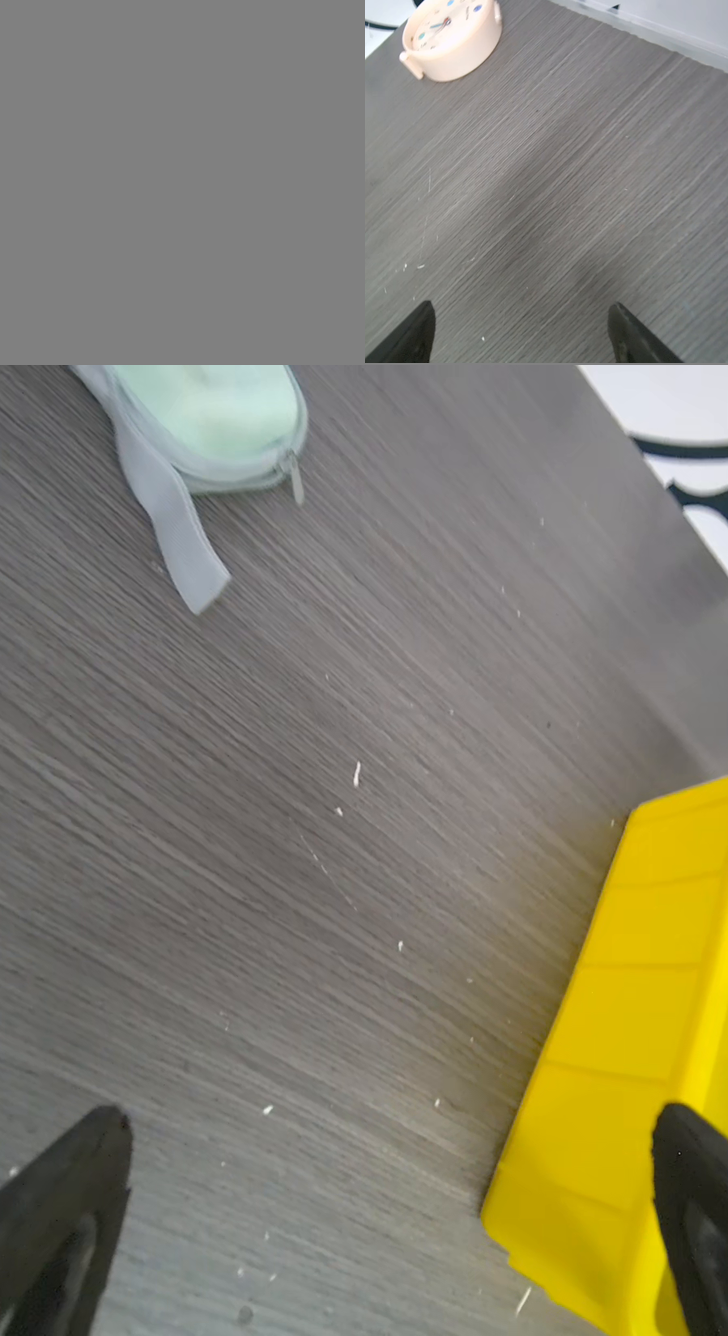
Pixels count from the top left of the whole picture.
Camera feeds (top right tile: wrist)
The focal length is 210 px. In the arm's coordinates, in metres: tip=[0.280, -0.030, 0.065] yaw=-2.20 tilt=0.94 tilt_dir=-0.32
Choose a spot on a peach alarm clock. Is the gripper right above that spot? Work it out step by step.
Peach alarm clock: at (451, 43)
Spot straight below the gripper: (553, 302)
Gap right in the image ~ -0.090 m
Gap up in the image ~ 0.239 m
Image right, in the arm's axes = (cos(yaw), sin(yaw)) = (cos(-2.20), sin(-2.20)) = (-0.589, -0.808)
Image up, in the arm's axes = (-sin(yaw), cos(yaw)) = (0.808, -0.589)
Move = gap right * image right + gap up * image up = -0.090 * (-0.589, -0.808) + 0.239 * (0.808, -0.589) = (0.246, -0.068) m
Target = tip + move = (0.280, -0.030) + (0.246, -0.068) = (0.526, -0.098) m
Length of the move = sqrt(0.246**2 + (-0.068)**2) = 0.255 m
Lined up (within 0.02 m)? 0.255 >= 0.02, so no
